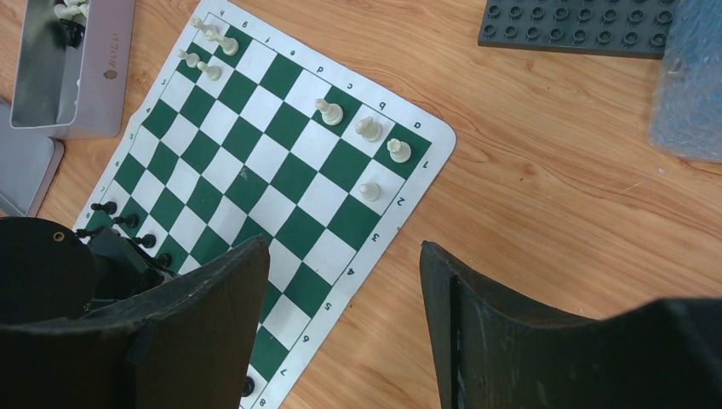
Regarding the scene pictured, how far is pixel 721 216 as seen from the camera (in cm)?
23.6

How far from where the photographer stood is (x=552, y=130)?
0.902ft

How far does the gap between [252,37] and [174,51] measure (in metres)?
0.107

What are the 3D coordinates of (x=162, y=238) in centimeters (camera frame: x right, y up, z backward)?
(-21.0, -3.8, -39.2)

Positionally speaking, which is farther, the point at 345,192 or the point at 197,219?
the point at 197,219

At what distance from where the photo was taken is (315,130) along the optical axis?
34.2 centimetres

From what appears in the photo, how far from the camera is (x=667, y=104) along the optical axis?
22.7 centimetres

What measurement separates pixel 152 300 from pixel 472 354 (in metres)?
0.075

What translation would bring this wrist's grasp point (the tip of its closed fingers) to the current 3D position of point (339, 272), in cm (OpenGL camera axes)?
(-1.0, -4.3, -17.0)

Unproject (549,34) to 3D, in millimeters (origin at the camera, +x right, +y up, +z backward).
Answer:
(144, 126, -272)

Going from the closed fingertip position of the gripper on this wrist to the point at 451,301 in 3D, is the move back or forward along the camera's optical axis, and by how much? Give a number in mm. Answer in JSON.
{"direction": "back", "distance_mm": 52}

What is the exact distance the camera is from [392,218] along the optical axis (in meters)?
0.308

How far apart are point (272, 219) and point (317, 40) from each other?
17.8 centimetres

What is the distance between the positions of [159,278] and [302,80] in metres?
0.216

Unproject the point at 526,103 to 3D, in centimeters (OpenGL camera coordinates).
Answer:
(13.2, 7.7, -28.3)

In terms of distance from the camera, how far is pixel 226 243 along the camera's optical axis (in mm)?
363

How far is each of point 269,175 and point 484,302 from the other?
30.0 centimetres

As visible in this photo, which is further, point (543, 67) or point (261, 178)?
point (261, 178)

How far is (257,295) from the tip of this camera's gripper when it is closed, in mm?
38

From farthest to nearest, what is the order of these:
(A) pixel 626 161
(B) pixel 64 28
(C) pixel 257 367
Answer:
(B) pixel 64 28
(C) pixel 257 367
(A) pixel 626 161

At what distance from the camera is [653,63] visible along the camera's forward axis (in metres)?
0.258

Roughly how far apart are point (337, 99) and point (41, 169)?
42.0 cm

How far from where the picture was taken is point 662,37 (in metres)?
0.249

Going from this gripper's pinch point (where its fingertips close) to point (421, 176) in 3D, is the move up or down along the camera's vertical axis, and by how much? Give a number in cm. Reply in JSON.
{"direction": "up", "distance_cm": 3.9}

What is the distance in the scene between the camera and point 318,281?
1.065ft

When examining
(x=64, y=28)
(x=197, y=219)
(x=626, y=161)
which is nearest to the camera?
(x=626, y=161)
